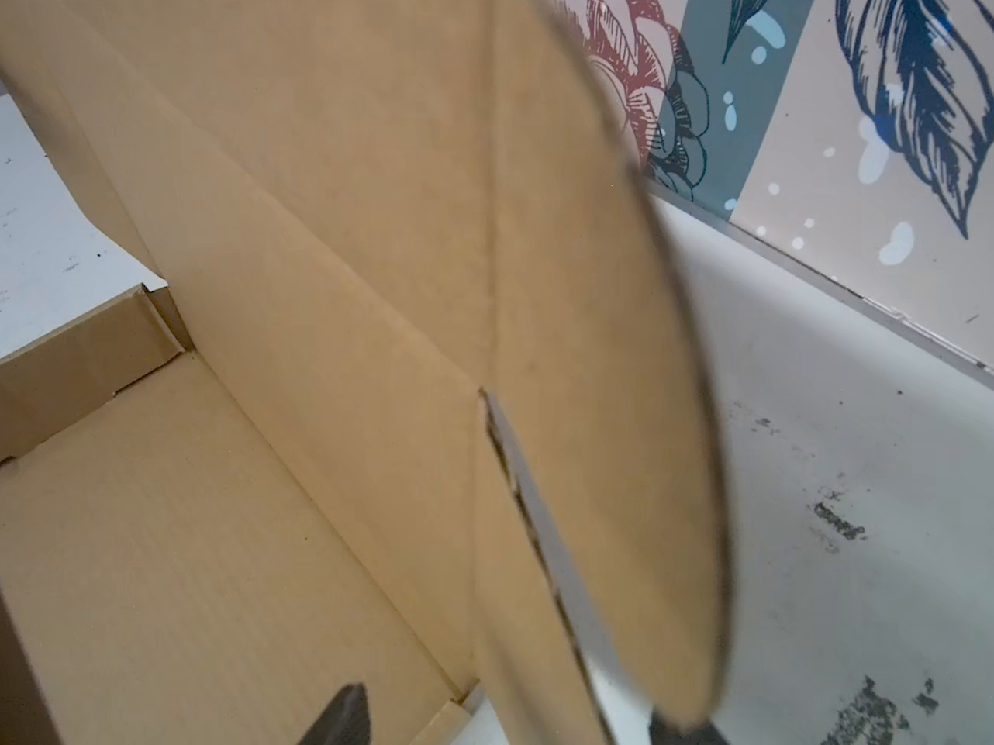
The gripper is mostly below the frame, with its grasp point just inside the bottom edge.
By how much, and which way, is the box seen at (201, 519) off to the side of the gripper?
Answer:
Left: 16.9 centimetres
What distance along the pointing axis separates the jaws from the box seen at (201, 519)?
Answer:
16.5 centimetres
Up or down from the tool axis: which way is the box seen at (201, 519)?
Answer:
Down
